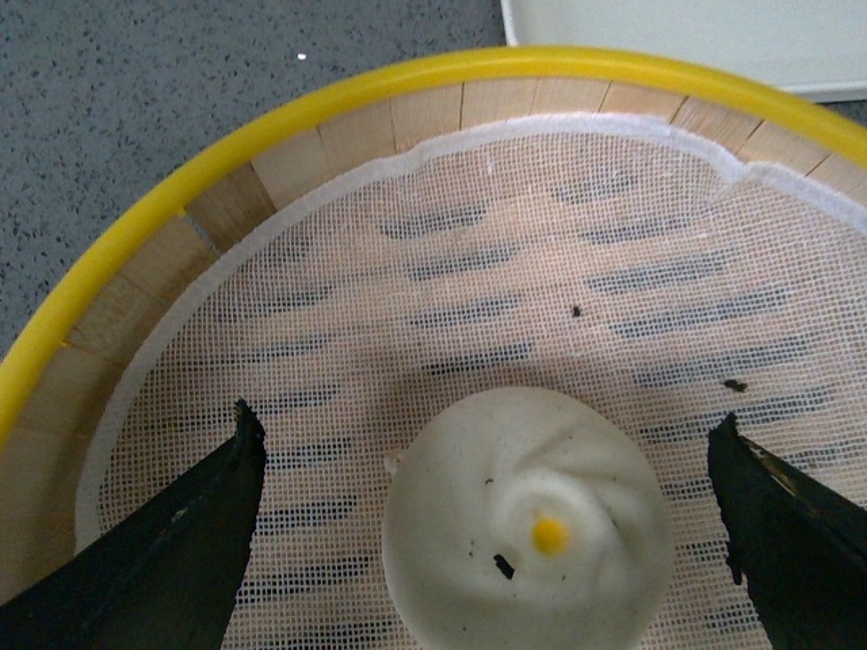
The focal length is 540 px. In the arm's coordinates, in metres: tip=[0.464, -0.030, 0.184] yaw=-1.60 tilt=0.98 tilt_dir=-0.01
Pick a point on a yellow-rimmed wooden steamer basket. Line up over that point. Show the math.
Yellow-rimmed wooden steamer basket: pixel (61, 371)
Going straight down, the gripper lands at: (480, 446)
Offset right in the image ≈ -0.082 m
Offset up in the image ≈ 0.013 m
Image right, in the arm's axes = (cos(yaw), sin(yaw)) = (cos(-1.60), sin(-1.60)) = (-0.029, -1.000)
Image up, in the arm's axes = (-sin(yaw), cos(yaw)) = (1.000, -0.029)
Move = offset right × image right + offset up × image up = -0.082 × (-0.029, -1.000) + 0.013 × (1.000, -0.029) = (0.015, 0.082) m
Target = tip + move = (0.464, -0.030) + (0.015, 0.082) = (0.479, 0.052) m
Distance to move = √(0.015² + 0.082²) = 0.083 m
Already lined up (within 0.02 m)? 0.083 ≥ 0.02, so no
